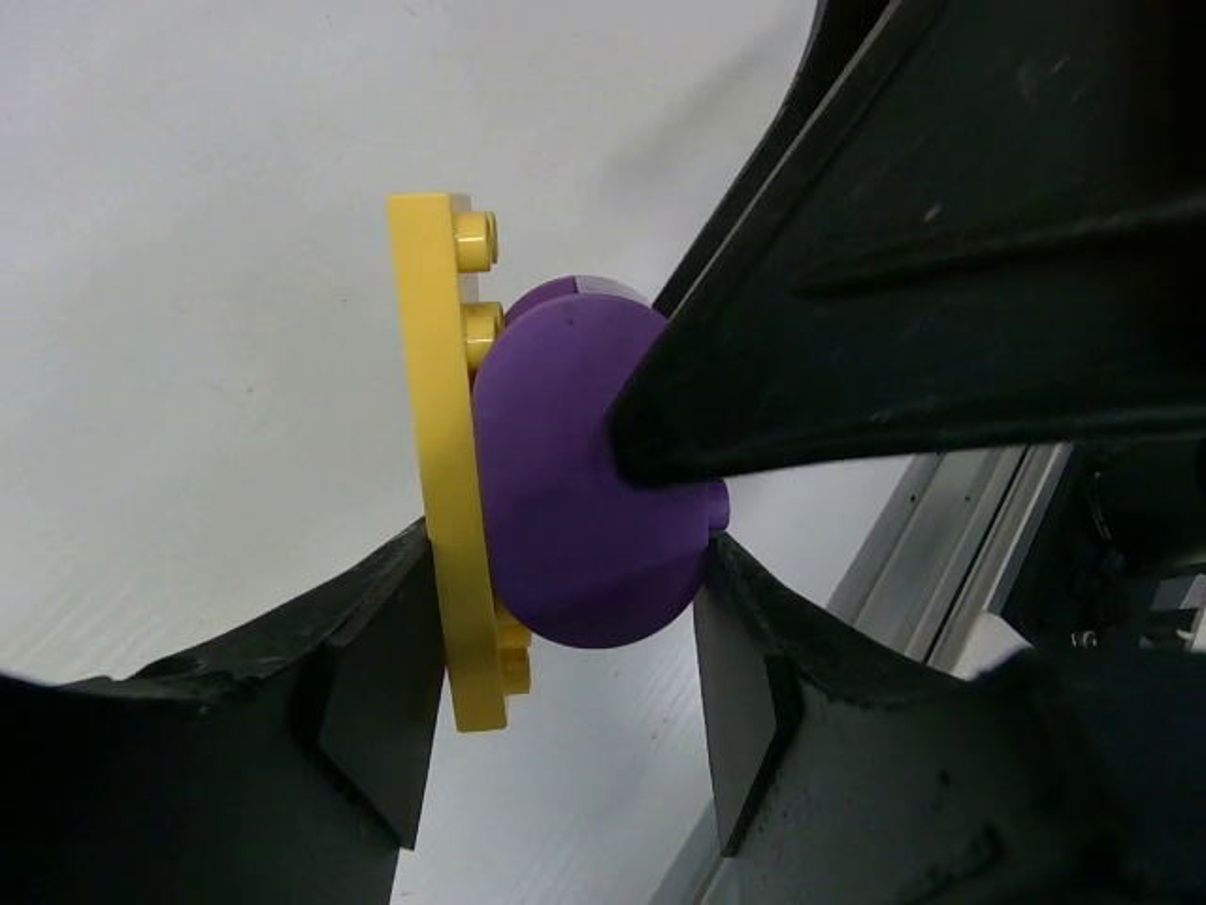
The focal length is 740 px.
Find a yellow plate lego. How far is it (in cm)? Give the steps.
Location: (453, 472)
Endpoints: (438, 192), (498, 728)
Size in the image = sqrt((498 - 438)^2 + (728 - 192)^2) = 539 px
Real size ≈ 9.2 cm
Depth = focal length * real size / size in the image = 740 * 9.2 / 539 = 12.6 cm
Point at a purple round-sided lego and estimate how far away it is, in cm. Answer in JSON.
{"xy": [585, 498], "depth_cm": 12.3}
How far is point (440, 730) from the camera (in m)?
0.262
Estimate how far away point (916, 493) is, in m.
0.363
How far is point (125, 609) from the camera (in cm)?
24.1
